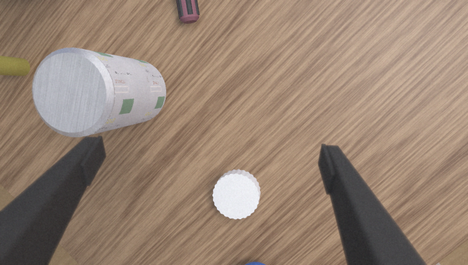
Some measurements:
| the cap camera depth | 355 mm |
| the can near (95, 91) lateral side vs the fingertips | left |
| fingertip-to-cap lateral offset | 8 mm right |
